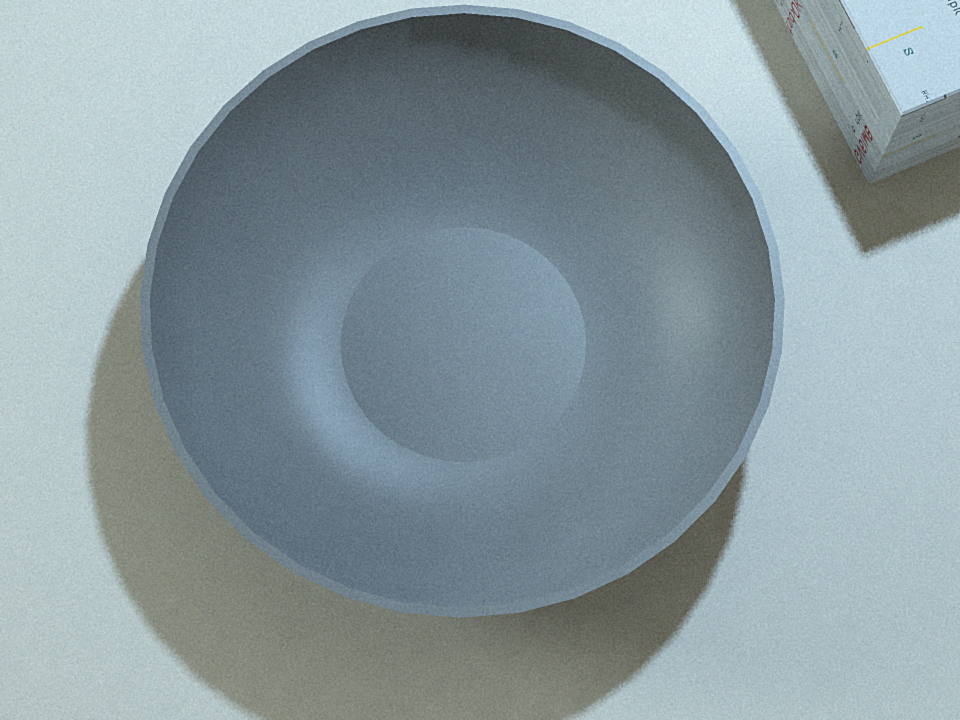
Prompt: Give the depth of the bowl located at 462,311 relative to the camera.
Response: roughly 27.8 inches

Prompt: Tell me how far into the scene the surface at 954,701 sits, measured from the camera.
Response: roughly 26.5 inches

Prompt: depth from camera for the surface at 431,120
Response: roughly 28.0 inches

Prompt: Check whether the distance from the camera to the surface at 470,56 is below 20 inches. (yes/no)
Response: no

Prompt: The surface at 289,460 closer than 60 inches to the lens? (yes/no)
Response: yes

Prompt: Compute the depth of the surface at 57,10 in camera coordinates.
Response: roughly 29.2 inches

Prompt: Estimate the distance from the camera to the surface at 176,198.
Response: roughly 26.4 inches

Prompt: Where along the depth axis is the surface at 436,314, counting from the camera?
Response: roughly 27.8 inches

